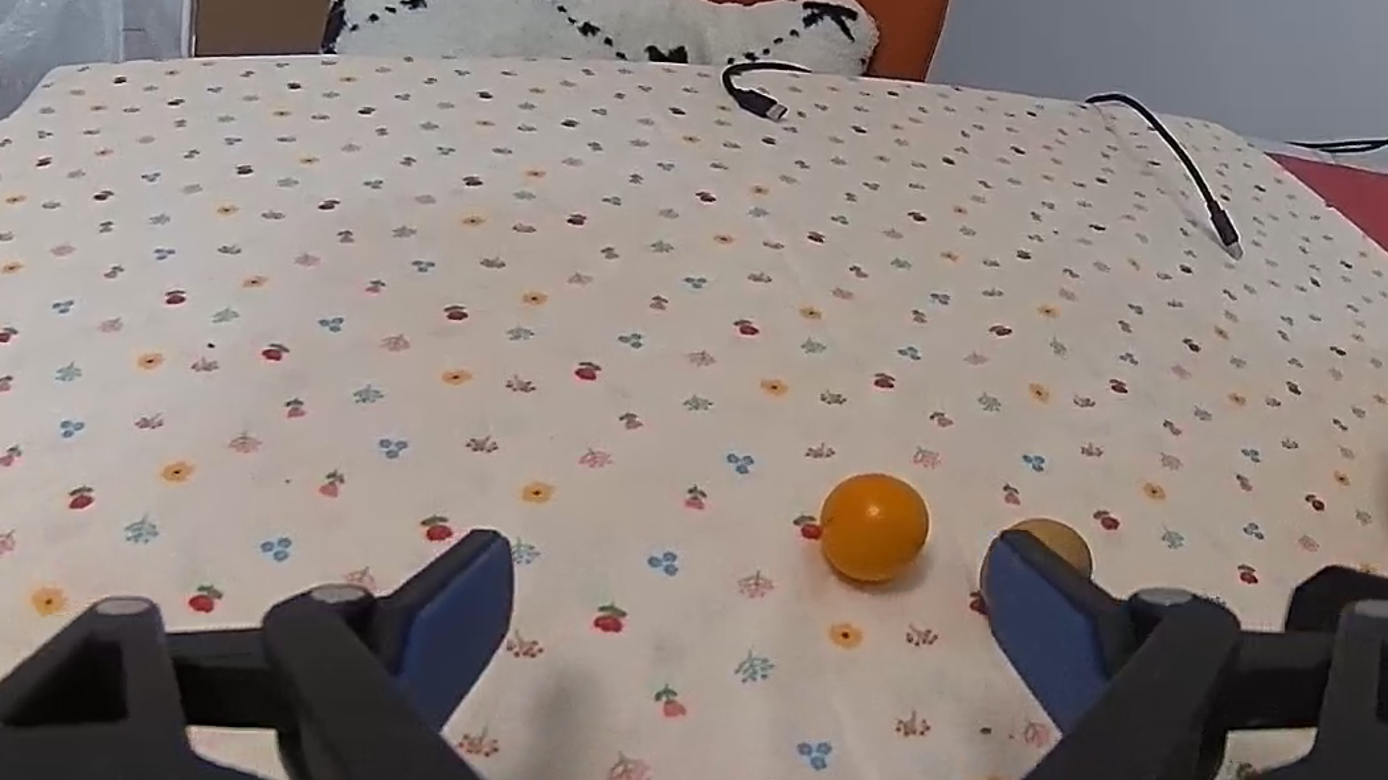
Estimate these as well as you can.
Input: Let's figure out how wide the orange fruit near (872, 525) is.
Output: roughly 2.5 cm
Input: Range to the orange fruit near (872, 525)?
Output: Approximately 21.6 cm.
